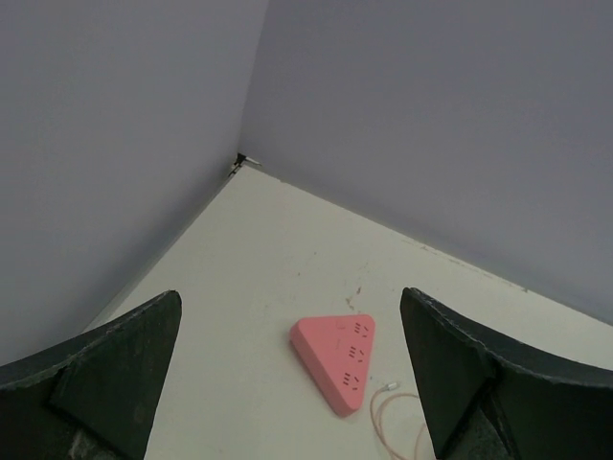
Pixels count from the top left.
Please estimate how far pixel (588, 266) lies from the pink triangular strip at (335, 356). Give it in centimeters.
60.5
Work out how much farther pixel (186, 237) lies from the camera than the pink triangular strip at (335, 356) does. Give it in centimeters.
11.7
From the camera, how far is pixel (195, 314) in centimeters?
51.9
How much distance separates the camera from pixel (372, 209) in centimeters?
82.5
nearer the camera? pixel (588, 266) or pixel (533, 428)
pixel (533, 428)
Does the gap between the lens and pixel (559, 156) exceed 100 centimetres?
No
